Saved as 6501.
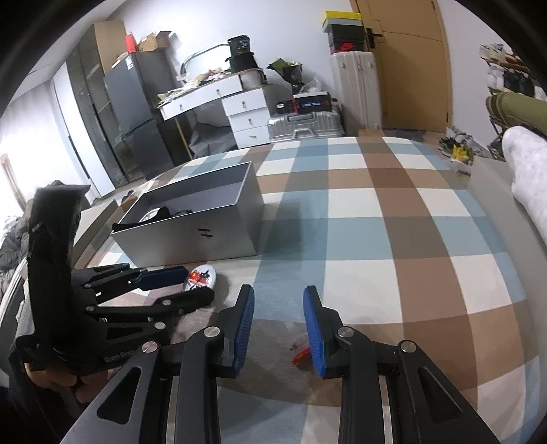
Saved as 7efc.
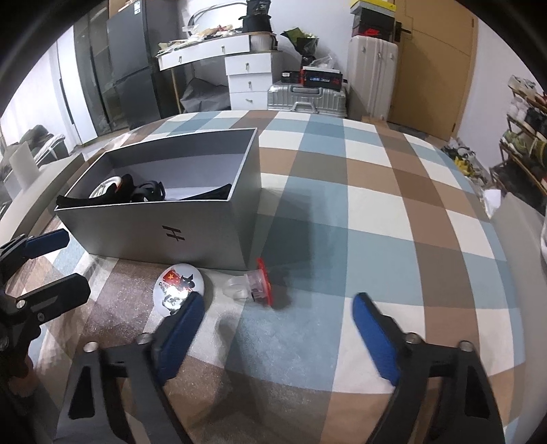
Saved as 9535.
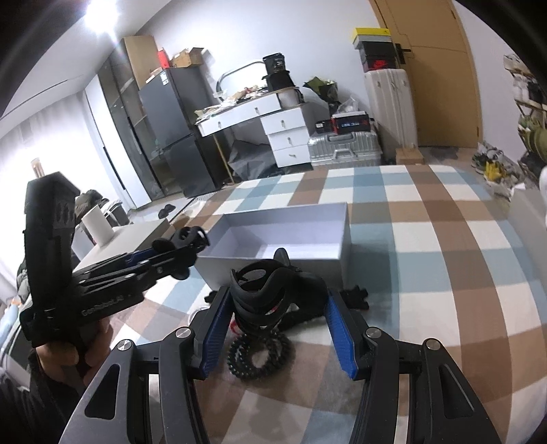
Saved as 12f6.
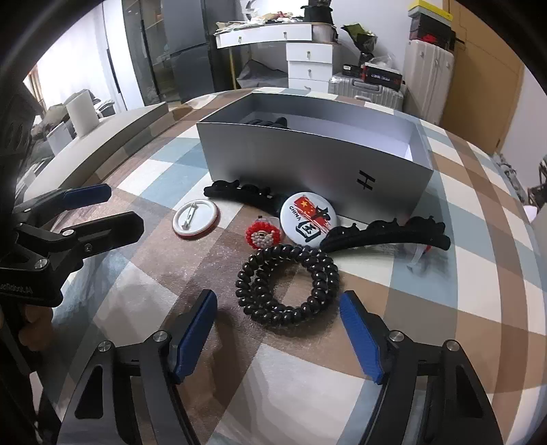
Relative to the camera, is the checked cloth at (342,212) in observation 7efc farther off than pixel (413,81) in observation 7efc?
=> No
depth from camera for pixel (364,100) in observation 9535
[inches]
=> Close to 56.4 inches.
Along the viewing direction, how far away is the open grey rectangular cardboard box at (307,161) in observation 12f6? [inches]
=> It's roughly 5.4 inches from the lens.
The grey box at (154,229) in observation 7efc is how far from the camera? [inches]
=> Looks like 4.6 inches.
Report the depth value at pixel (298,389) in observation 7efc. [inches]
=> Approximately 3.7 inches.
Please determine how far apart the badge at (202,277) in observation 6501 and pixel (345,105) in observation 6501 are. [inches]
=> About 57.8 inches apart.
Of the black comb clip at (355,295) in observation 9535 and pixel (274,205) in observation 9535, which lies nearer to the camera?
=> The black comb clip at (355,295) in observation 9535, I think.
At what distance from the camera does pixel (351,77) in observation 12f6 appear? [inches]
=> Somewhere near 38.3 inches.
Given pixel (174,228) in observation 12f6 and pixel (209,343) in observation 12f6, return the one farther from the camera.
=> It's pixel (174,228) in observation 12f6.
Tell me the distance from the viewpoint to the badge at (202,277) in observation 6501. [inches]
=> I'd say 7.4 inches.
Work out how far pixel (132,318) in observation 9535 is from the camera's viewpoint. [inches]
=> Looks like 10.5 inches.
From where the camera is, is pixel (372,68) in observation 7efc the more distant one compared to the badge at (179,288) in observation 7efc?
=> Yes
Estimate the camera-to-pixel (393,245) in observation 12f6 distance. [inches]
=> Estimated at 5.7 inches.
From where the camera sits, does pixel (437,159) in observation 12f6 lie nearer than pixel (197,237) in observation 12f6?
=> No
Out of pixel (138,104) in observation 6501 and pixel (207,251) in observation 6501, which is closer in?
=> Pixel (207,251) in observation 6501, it seems.
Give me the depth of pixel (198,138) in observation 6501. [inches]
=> It's 67.8 inches away.
